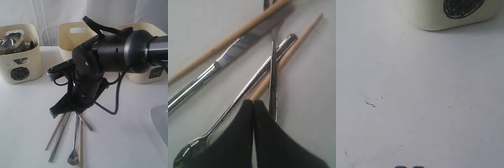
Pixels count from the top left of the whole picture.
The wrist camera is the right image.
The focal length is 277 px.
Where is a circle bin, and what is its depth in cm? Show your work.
Location: (429, 12)
Opposite edges: (401, 10), (497, 10)
Apparent size = 497 − 401 = 96 px
True size ≈ 14.3 cm
Depth = focal length × true size / apparent size = 277 × 14.3 / 96 = 41.3 cm
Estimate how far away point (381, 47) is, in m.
0.39
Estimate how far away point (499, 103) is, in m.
0.31
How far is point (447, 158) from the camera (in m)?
0.26
